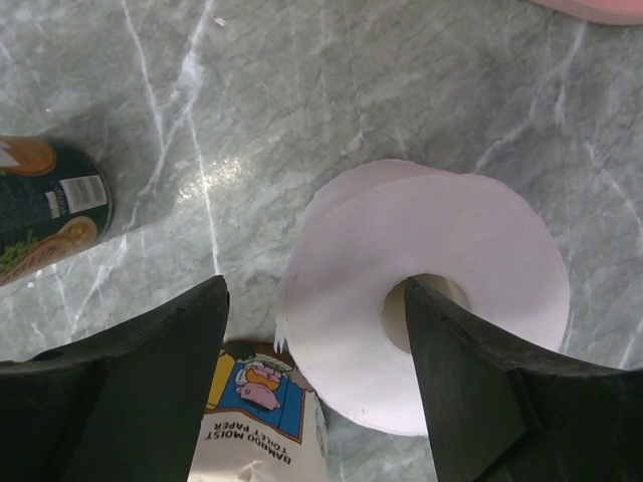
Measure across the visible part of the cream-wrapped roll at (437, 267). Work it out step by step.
Real size ≈ 10.5 cm
Endpoints: (295, 361), (530, 208)
Size in pixels = √((530 - 295)² + (361 - 208)²) = 280 px
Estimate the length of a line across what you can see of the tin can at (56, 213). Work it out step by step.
Real size ≈ 6.8 cm
Endpoints: (56, 140), (56, 261)
Size in pixels = 261 - 140 = 121 px
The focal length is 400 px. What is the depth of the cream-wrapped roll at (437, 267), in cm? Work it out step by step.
Distance from the camera = focal length · real size / size in pixels = 400 · 10.5 / 280 = 15.0 cm
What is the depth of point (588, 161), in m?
0.24
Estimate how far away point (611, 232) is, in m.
0.25
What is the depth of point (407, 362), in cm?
15.6
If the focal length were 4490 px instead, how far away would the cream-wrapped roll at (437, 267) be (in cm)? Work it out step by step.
Distance from the camera = focal length · real size / size in pixels = 4490 · 10.5 / 280 = 168.4 cm
